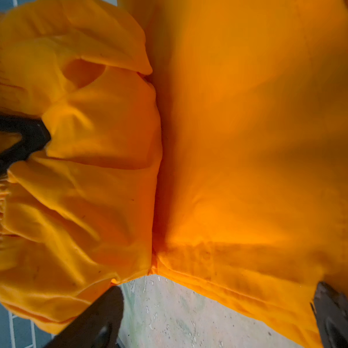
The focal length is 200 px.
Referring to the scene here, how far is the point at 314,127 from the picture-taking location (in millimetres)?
87

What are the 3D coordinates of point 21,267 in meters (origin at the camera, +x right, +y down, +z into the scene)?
(-0.108, 0.064, 0.168)

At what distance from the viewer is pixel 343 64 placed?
0.077 m

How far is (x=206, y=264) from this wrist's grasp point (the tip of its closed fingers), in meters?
0.067

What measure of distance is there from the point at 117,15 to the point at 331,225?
7.77 inches

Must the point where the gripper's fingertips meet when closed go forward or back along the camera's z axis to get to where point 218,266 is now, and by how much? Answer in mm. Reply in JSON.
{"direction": "forward", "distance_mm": 51}

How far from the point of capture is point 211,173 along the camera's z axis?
0.147 meters

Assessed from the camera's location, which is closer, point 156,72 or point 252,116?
point 252,116

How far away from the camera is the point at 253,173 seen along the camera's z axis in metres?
0.116

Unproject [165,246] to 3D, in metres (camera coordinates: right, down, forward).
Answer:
(-0.007, 0.073, 0.212)

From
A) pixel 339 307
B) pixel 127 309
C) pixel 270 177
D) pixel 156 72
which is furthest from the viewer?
pixel 127 309

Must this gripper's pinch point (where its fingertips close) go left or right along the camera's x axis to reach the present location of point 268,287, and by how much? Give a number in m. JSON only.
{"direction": "right", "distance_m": 0.039}

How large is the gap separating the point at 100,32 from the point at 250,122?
0.129 meters

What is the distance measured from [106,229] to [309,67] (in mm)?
164

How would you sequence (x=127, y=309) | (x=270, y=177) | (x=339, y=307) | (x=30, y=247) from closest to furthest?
1. (x=339, y=307)
2. (x=270, y=177)
3. (x=30, y=247)
4. (x=127, y=309)

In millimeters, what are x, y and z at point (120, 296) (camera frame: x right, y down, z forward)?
(-24, 54, 98)

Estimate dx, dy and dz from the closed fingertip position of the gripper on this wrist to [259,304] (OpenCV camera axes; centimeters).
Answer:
(3.7, 2.6, 2.5)

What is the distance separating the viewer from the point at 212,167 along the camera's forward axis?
147 millimetres

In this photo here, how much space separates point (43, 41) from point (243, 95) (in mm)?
132

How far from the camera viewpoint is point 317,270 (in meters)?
0.085

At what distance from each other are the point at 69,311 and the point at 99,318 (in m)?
0.112

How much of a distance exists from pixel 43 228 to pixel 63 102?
0.082 m

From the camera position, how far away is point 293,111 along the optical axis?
0.095m

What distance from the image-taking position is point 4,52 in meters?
0.157

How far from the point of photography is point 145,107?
17.9 cm

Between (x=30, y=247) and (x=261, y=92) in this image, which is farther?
(x=30, y=247)

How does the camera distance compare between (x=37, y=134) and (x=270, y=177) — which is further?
(x=37, y=134)
